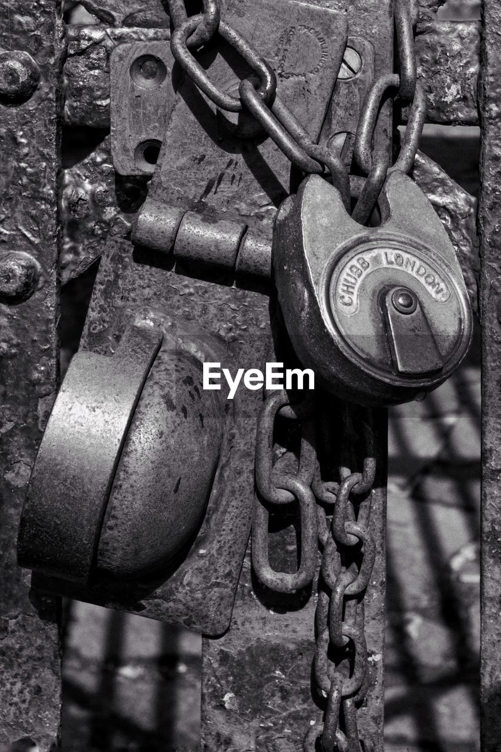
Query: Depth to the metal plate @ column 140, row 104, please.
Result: ~61.6 centimeters
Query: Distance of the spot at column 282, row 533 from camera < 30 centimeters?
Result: No
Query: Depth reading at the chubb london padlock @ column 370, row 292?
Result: ~55.9 centimeters
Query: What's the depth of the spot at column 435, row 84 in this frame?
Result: ~62.5 centimeters
